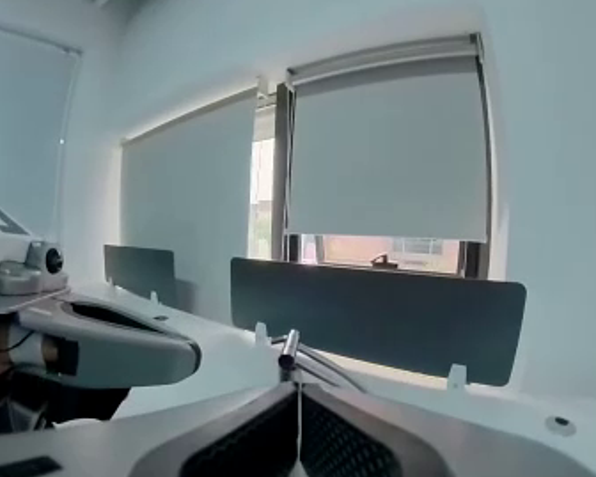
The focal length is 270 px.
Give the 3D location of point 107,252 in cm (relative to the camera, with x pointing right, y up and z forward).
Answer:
(-111.9, -7.0, 139.6)

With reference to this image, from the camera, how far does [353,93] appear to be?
0.93 m

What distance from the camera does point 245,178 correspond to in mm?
1114

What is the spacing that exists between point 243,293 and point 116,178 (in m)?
1.61

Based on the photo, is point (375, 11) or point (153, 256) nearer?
point (375, 11)

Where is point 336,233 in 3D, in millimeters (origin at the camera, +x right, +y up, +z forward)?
(136, 20, 951)

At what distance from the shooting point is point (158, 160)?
146.9 centimetres

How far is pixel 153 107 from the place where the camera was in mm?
1345

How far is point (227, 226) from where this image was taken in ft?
3.80

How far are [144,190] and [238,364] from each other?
1354 millimetres

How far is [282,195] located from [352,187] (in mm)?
300

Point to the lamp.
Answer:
(291, 348)

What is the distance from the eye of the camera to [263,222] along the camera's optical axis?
1.15 m

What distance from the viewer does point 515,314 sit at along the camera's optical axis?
0.45 meters

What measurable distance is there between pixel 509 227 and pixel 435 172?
12.65 inches

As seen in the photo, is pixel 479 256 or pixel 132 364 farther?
pixel 479 256

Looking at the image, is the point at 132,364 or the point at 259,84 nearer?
the point at 132,364

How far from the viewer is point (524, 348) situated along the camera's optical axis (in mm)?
486
